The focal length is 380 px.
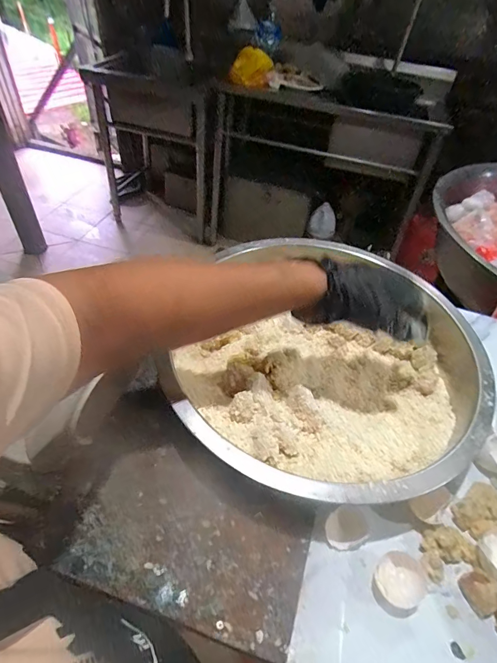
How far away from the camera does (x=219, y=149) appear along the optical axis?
2.03 meters

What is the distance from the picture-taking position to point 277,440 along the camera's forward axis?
0.36 m

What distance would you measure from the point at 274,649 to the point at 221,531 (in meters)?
0.10

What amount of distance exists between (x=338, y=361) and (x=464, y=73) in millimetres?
2051

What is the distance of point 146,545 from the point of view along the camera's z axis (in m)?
0.35

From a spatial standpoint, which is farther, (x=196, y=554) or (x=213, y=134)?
(x=213, y=134)

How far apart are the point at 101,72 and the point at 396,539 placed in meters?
2.29

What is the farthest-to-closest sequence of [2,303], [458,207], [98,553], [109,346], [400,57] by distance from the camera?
[400,57], [458,207], [98,553], [109,346], [2,303]

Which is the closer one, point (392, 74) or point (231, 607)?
point (231, 607)

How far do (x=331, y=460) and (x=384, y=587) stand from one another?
0.11m

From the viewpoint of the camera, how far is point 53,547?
34.1 centimetres

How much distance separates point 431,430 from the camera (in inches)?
16.56

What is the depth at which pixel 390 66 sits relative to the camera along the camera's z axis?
1.84 meters

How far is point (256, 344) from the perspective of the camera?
46.7 cm

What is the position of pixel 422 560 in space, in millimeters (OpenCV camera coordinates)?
(162, 213, 356)

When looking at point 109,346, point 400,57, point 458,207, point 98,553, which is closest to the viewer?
point 109,346

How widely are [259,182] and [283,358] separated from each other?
191.2 centimetres

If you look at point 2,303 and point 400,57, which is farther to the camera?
point 400,57

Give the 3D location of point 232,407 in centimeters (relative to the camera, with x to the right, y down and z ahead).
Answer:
(-1.6, 7.7, 38.6)

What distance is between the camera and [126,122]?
6.558ft

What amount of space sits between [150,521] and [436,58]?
2.27 meters

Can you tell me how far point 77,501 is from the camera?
14.60 inches

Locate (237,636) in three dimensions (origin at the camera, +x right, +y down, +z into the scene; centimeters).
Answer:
(-0.9, 25.0, 31.3)
